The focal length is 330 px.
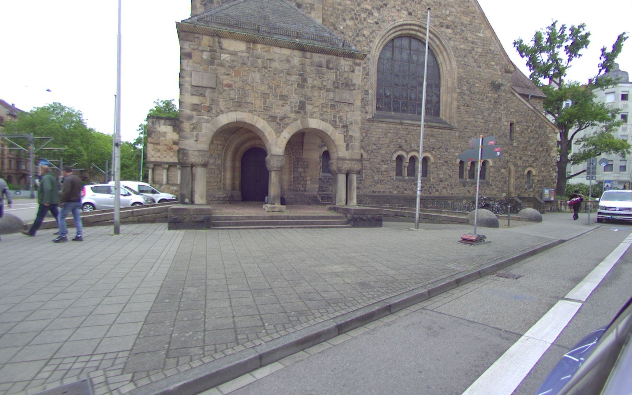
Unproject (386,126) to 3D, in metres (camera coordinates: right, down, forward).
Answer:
(4.99, -4.32, 21.75)

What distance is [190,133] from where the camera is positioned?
1144cm

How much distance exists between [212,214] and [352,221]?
4777mm

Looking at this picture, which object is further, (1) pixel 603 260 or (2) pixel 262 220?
(2) pixel 262 220

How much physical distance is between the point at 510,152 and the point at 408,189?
9.42 metres

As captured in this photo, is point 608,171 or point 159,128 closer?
point 159,128

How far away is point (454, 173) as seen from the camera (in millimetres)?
23417

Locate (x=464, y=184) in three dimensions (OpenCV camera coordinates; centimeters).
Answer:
(1110, -68, 2377)

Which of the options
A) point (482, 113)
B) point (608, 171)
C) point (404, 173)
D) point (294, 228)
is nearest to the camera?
point (294, 228)

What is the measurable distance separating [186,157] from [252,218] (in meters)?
3.12

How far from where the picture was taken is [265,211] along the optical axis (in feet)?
39.9

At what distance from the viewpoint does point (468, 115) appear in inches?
936

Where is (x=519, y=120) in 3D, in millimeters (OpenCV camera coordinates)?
(16913, -5698, 26552)

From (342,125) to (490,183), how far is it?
16.7 meters

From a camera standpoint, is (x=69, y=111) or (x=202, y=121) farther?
(x=69, y=111)

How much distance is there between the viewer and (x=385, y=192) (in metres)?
21.8

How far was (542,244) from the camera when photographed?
9.37 meters

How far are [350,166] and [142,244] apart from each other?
27.0 ft

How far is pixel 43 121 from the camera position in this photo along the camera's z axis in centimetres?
7237

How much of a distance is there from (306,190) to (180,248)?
1161 cm

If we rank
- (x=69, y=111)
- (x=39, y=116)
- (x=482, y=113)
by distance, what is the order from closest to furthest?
(x=482, y=113) → (x=39, y=116) → (x=69, y=111)

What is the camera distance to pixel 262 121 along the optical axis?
40.0ft

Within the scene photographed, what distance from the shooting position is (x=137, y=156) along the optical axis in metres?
38.2
